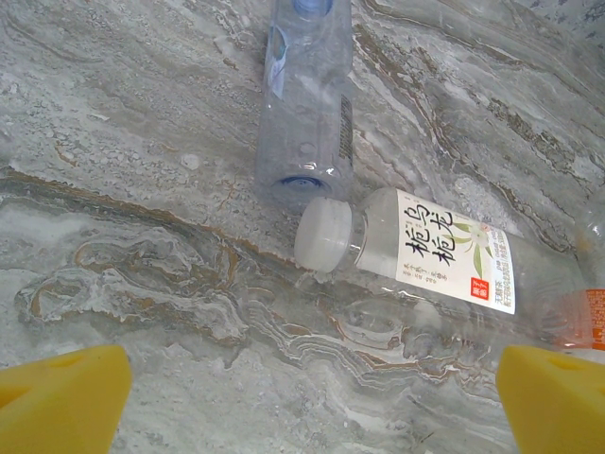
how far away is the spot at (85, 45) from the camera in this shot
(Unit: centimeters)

Approximately 21 cm

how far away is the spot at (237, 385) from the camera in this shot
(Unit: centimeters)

Approximately 19 cm

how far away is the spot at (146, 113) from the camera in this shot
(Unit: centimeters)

Approximately 22 cm

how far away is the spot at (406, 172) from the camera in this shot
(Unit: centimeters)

Approximately 28 cm

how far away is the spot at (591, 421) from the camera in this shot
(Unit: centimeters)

Approximately 6 cm

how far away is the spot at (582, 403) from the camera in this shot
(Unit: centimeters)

Approximately 6 cm

